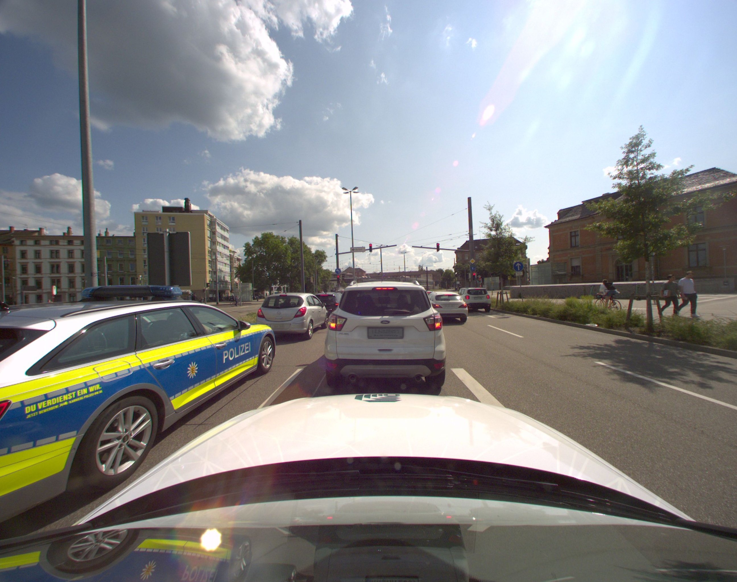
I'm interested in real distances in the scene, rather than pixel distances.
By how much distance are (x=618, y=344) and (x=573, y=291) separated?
881 inches

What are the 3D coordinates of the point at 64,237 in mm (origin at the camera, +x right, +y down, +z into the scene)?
(-72547, -12006, 64670)

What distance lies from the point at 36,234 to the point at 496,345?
105868mm

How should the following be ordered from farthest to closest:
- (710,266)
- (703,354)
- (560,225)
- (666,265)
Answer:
1. (560,225)
2. (666,265)
3. (710,266)
4. (703,354)

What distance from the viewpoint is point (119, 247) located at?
2644 inches

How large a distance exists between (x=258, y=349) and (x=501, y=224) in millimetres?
19493

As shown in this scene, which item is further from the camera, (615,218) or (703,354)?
(615,218)

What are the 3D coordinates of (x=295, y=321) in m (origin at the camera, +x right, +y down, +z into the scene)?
(-2.35, 0.95, 8.32)

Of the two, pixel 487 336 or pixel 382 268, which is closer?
pixel 487 336

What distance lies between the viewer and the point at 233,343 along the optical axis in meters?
3.93

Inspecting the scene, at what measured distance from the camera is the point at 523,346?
23.5 feet

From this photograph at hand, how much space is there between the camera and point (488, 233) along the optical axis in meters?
20.5

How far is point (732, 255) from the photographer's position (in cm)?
2845

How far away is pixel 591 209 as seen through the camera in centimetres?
927

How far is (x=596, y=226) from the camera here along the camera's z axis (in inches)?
376

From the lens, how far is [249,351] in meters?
4.42

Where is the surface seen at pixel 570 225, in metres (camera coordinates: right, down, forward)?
(30.35, -9.76, 42.55)

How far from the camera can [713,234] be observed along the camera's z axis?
1164 inches

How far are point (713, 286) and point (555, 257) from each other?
20.3 m

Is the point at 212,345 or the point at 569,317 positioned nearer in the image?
the point at 212,345

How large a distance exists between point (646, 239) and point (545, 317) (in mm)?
5256

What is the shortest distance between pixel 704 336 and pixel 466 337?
5.59 meters

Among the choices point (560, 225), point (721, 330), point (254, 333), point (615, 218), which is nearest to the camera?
point (254, 333)
